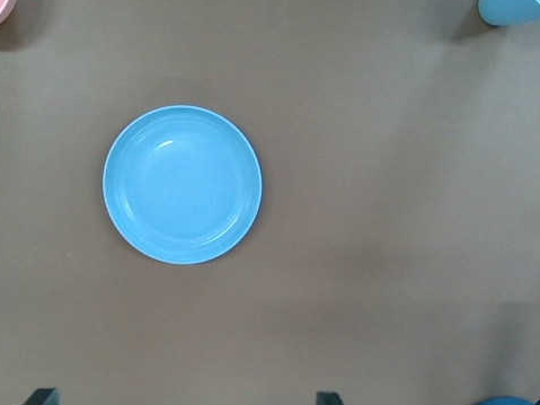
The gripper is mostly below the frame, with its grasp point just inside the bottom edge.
(1) Along the direction of approach, how far does the blue plate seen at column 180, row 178 lie ahead of the tips in metres? Answer in JSON.
Solution: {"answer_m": 0.411}
(2) Looking at this frame, should the TCP go left to align with the blue plate? Answer in JSON.
Solution: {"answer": true}
(3) In the wrist image, what vertical offset does the blue plate have from the end effector's pointing axis in metres? Answer in JSON. Count up as positive.
Solution: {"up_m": 0.096}
